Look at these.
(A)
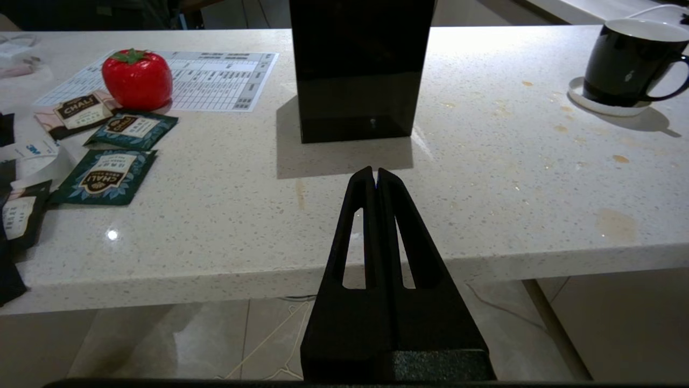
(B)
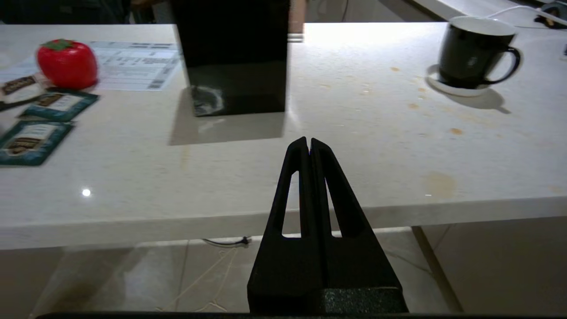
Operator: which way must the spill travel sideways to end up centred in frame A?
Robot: Left
